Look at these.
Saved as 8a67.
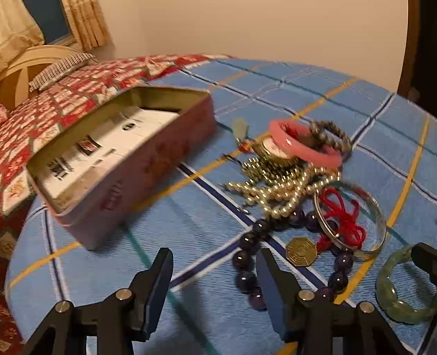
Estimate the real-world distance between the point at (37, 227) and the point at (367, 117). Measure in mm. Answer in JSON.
{"result_mm": 421}
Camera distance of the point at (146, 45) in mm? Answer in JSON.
{"result_mm": 1992}
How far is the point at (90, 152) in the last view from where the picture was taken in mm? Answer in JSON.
{"result_mm": 240}
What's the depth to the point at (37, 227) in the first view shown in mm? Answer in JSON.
{"result_mm": 163}
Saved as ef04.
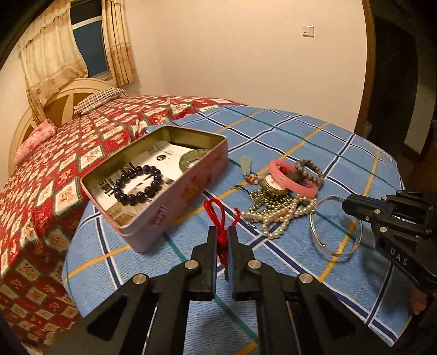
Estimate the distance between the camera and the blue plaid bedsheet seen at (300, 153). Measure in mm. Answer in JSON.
{"result_mm": 276}
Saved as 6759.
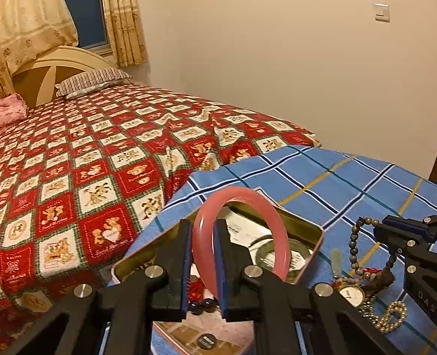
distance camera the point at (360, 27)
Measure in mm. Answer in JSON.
{"result_mm": 863}
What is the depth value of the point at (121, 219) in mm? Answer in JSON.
{"result_mm": 354}
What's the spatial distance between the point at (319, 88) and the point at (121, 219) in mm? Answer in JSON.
{"result_mm": 1342}
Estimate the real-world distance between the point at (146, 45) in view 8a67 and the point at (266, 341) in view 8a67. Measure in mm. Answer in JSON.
{"result_mm": 2623}
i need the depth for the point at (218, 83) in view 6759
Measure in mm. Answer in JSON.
{"result_mm": 1947}
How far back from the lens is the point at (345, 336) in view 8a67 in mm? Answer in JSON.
{"result_mm": 57}
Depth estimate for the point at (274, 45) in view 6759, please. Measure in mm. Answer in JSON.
{"result_mm": 1343}
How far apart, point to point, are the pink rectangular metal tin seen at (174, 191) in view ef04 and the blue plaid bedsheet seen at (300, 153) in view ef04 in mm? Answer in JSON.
{"result_mm": 229}
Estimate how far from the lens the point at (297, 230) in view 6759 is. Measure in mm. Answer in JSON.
{"result_mm": 274}
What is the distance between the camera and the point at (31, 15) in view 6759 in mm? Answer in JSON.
{"result_mm": 1069}
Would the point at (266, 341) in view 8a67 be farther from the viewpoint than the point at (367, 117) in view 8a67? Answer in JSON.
{"result": false}
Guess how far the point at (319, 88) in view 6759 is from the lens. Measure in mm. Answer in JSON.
{"result_mm": 1254}
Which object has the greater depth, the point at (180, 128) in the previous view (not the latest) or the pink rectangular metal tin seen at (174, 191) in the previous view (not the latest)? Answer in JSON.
{"result": "point at (180, 128) in the previous view (not the latest)"}
